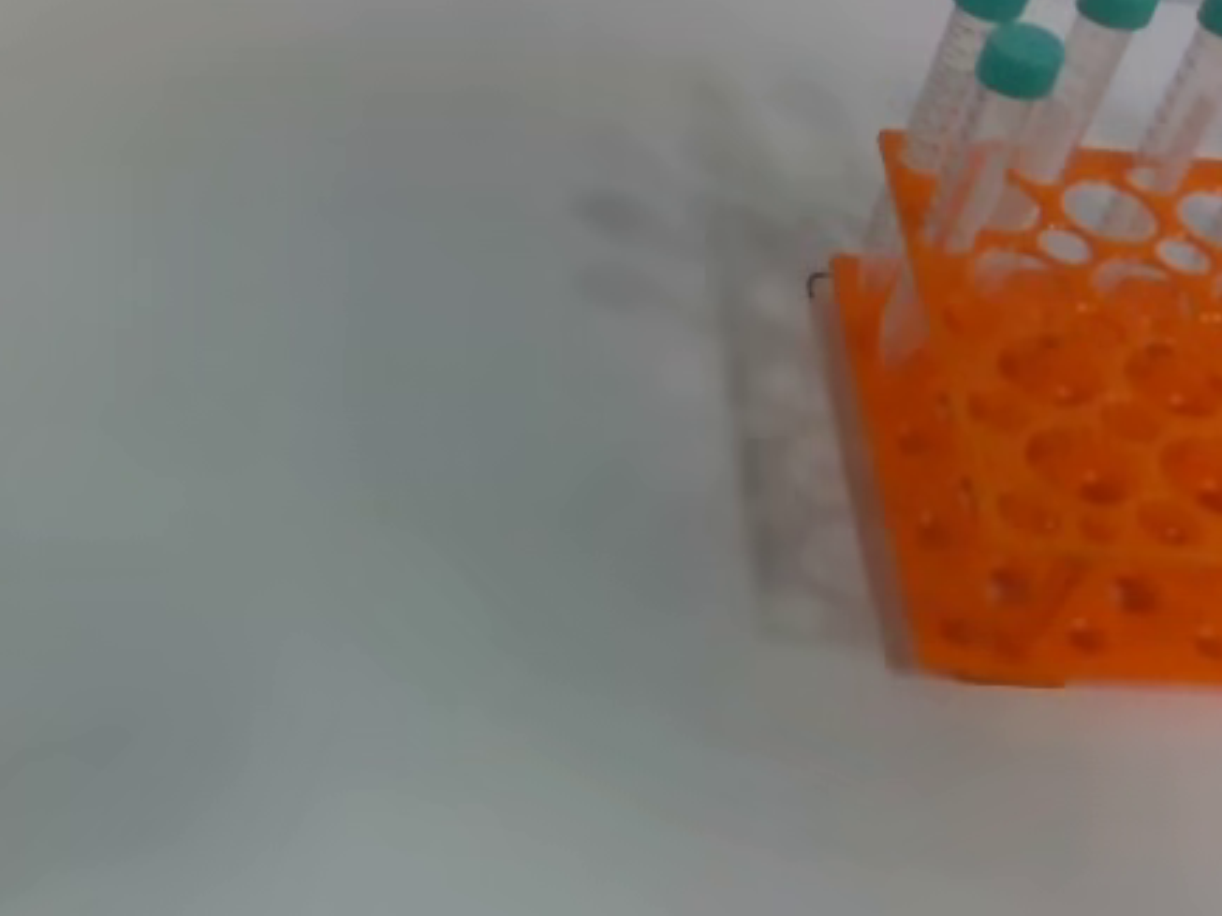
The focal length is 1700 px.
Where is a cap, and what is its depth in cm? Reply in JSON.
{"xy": [1023, 57], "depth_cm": 46.1}
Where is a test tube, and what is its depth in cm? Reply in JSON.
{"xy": [922, 136], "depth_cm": 51.6}
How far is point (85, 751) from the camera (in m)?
0.433
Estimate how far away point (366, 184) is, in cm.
58.6
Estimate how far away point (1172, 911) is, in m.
0.439
